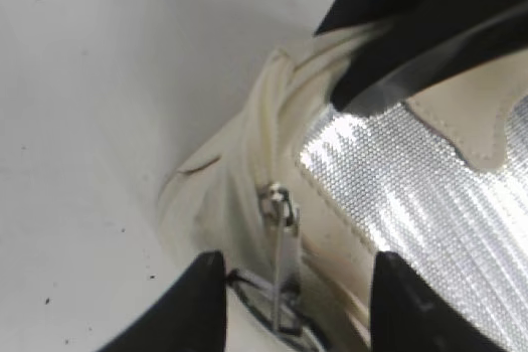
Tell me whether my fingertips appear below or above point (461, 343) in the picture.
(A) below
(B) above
(B)
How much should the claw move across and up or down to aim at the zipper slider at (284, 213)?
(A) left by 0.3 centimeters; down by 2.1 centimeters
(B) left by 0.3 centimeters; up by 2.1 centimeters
(B)
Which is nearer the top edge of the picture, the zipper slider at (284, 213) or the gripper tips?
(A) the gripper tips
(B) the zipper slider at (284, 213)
(B)
